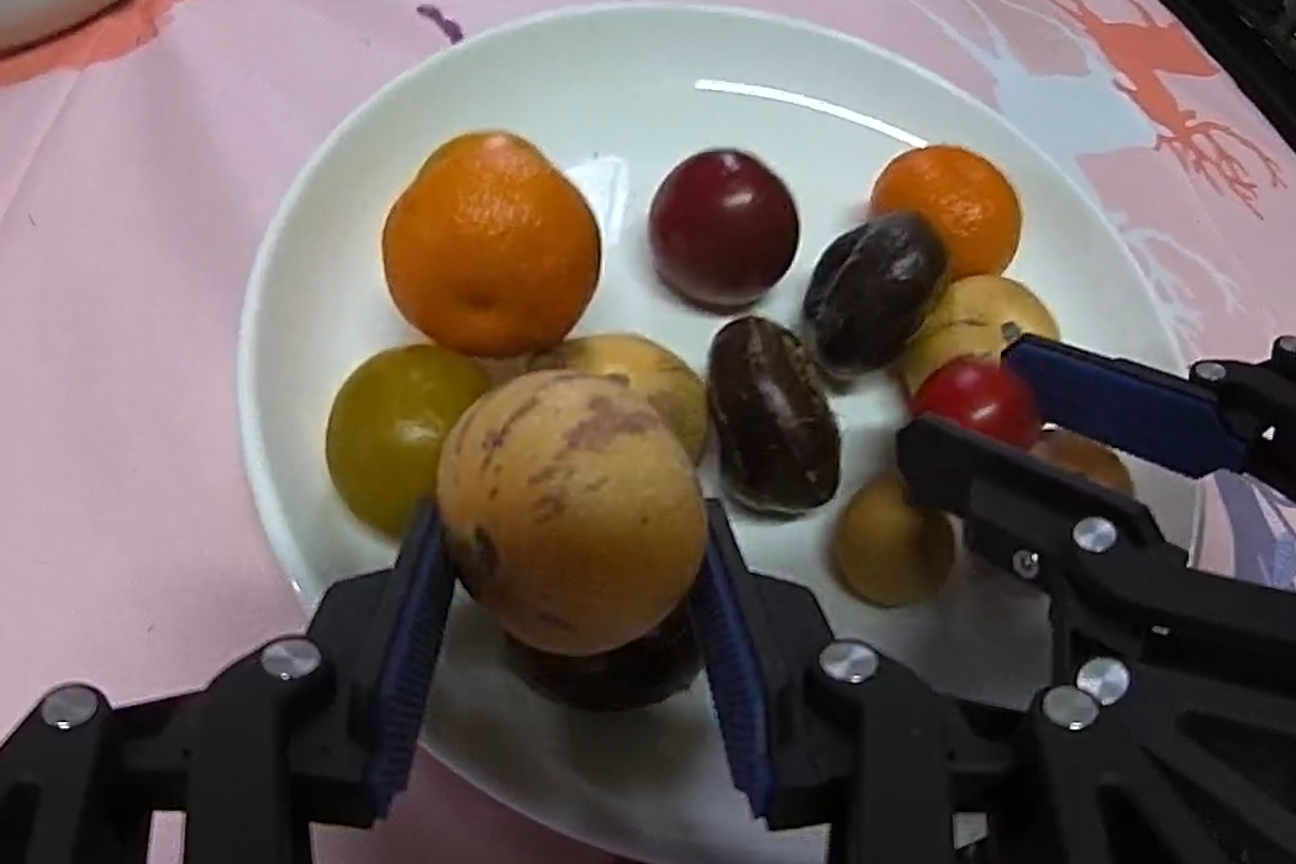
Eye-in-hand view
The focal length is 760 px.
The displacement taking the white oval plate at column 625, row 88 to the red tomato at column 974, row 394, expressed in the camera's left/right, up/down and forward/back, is 63 millimetres to the right, 93 millimetres down and 106 millimetres back.
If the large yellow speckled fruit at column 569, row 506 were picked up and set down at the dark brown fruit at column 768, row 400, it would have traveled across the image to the right.
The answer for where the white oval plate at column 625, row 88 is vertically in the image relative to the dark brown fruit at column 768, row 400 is up.
